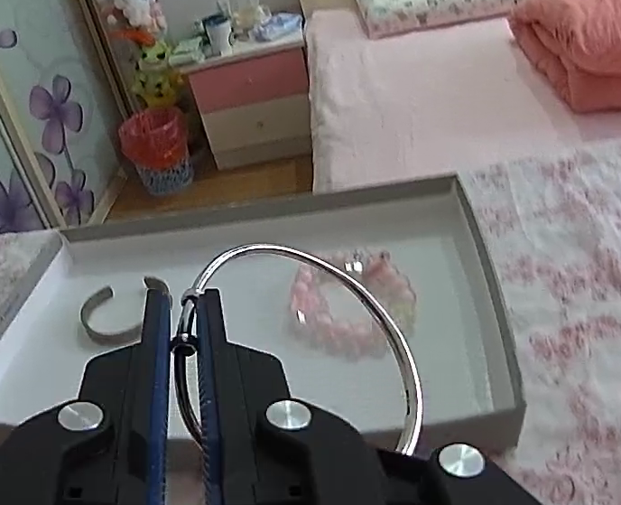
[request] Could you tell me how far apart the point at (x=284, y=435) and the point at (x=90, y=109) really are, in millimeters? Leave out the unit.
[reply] 2217
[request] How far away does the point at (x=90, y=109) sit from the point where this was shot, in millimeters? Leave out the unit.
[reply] 2031
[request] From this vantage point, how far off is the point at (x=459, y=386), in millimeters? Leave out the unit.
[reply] 286
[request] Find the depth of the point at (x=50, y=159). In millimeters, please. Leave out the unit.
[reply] 1713
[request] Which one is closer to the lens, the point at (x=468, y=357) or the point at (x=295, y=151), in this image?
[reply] point at (x=468, y=357)
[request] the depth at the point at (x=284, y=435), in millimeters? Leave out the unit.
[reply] 73
